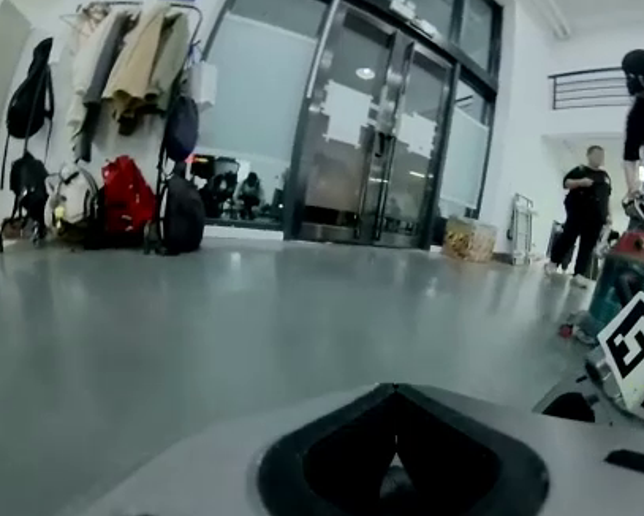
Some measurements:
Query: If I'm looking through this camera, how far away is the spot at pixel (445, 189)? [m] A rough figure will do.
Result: 2.8
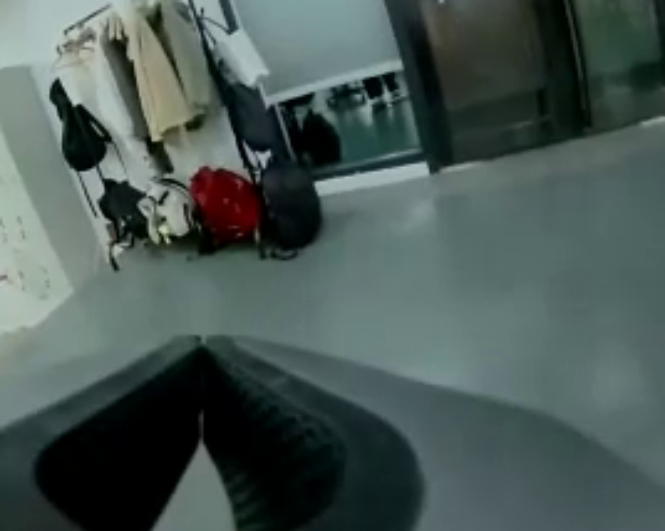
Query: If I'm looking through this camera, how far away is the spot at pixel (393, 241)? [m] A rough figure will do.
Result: 1.8
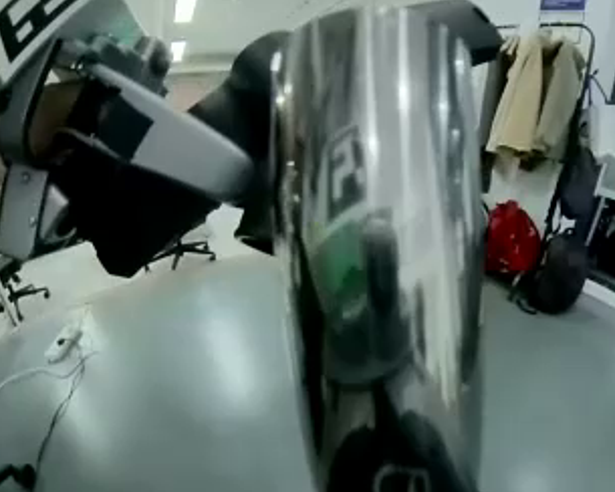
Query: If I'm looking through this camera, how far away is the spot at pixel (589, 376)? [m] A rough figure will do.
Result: 0.8
